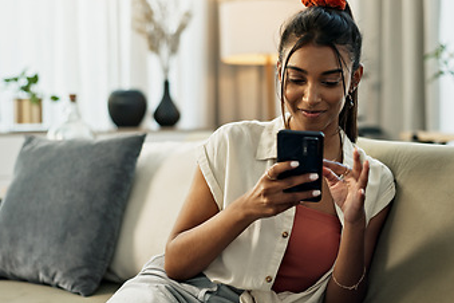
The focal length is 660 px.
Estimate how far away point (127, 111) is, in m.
3.56
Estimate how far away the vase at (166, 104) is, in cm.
375.4
